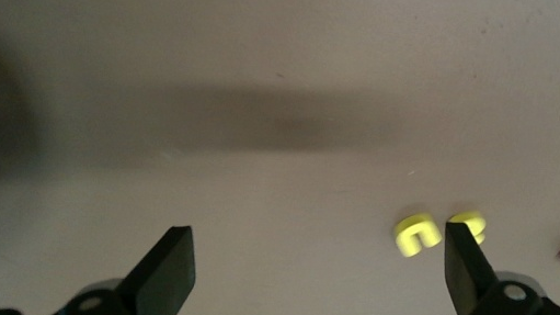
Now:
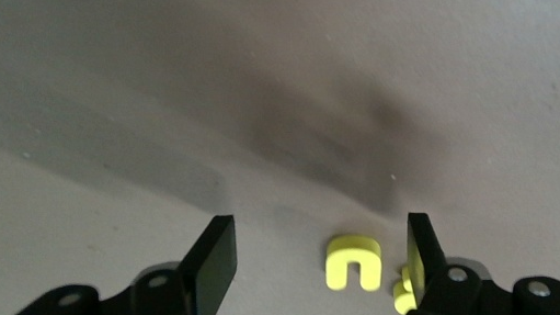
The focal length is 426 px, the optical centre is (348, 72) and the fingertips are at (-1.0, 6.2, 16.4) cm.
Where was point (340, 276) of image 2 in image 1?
[410, 246]
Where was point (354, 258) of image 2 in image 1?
[415, 230]
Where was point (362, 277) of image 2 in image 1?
[425, 240]
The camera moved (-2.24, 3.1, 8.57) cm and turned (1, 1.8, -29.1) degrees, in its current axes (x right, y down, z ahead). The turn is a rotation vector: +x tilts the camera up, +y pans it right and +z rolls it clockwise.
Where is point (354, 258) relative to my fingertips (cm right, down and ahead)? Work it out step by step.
In image 1: (415, 230)
Lens distortion: small
Corrected for the turn = (415, 230) rotated by (-1, -1.8, 29.1) degrees = (315, 247)
Parallax in x = 315 - 354 = -39 px
Pixels from centre = 315 - 348 = -33 px
Depth = (focal length * move right - pixels from centre * move ahead) / parallax = (426 * (-2.24) - (-33) * 8.57) / (-39) = (-954.24 - (-282.81)) / (-39) = -671.43 / (-39) = 17.2 cm
Right of the camera = (x - centre x) * depth / focal length = (354 - 348) * 17.2 / 426 = 0.2 cm
Down from the camera = (y - centre y) * depth / focal length = (258 - 72) * 17.2 / 426 = 7.5 cm
Offset = (right, down, depth) - fingertips = (0.2, 7.5, 17.2) - (-1.0, 6.2, 16.4) = (1.2, 1.3, 0.8) cm
Between the fingers? maybe
